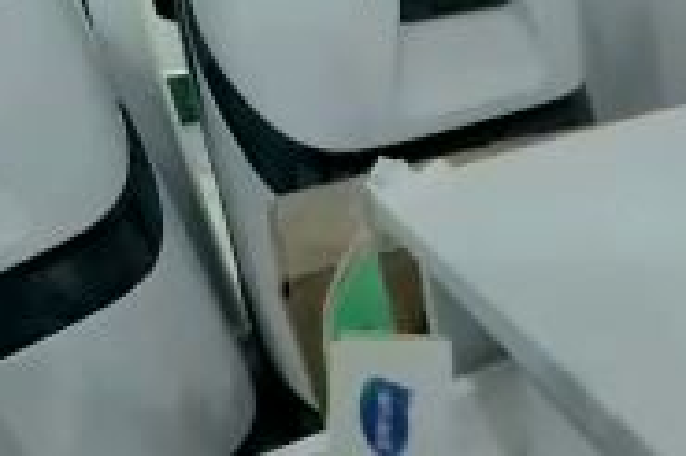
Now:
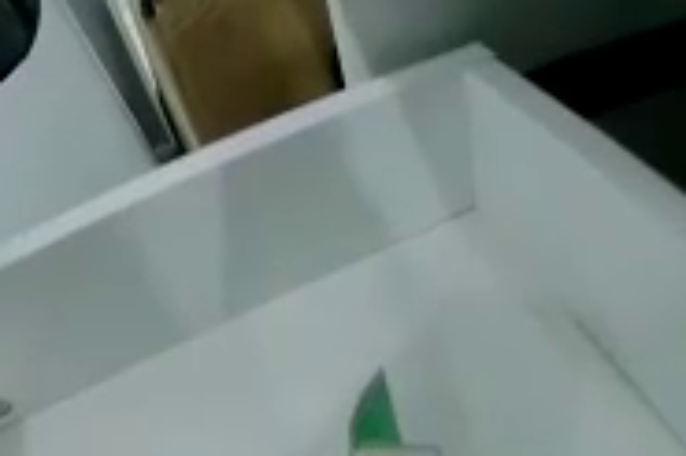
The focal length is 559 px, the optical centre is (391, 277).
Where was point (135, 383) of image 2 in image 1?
out of view
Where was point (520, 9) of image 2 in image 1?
hidden
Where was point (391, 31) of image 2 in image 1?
[470, 343]
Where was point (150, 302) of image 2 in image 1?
out of view
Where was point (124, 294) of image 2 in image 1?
out of view
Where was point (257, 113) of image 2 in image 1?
hidden
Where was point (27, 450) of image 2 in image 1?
out of view
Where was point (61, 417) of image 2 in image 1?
out of view
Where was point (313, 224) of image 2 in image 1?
out of view
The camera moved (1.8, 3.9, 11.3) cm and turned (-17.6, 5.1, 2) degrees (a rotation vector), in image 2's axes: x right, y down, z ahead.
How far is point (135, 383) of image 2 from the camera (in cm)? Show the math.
Match in image 1: out of view, so can't triangulate
Depth by eye ≈ 23.9 cm
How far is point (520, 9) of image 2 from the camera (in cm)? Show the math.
Match in image 1: hidden, so can't triangulate
Depth by eye ≈ 24.9 cm
